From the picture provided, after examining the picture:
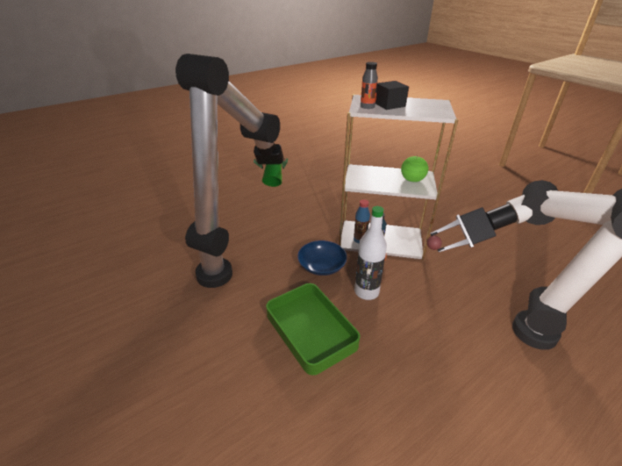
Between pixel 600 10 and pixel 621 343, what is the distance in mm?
1464

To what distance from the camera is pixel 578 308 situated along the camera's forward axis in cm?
110.7

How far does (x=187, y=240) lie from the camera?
3.566 ft

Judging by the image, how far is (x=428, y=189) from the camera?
1.157 m

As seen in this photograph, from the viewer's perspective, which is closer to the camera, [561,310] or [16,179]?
[561,310]

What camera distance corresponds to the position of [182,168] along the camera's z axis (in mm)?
1784

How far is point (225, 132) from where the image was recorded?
2139 mm

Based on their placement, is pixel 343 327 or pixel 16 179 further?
pixel 16 179

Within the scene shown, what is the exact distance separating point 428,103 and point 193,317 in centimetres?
91.4

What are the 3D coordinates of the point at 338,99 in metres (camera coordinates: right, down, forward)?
(0.195, -0.948, 2.633)

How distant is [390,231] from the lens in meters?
1.383

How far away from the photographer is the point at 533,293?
3.279 feet

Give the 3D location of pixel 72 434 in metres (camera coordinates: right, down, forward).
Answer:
(-0.513, 0.434, 0.811)

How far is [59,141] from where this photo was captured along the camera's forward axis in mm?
2027

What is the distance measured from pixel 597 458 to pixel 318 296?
28.02 inches

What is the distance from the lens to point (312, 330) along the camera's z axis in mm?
1032

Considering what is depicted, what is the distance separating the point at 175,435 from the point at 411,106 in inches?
39.92

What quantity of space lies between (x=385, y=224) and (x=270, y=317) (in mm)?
501

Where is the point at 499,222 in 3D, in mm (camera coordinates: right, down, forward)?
(493, -28, 980)

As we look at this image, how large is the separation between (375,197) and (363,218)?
36.5 centimetres
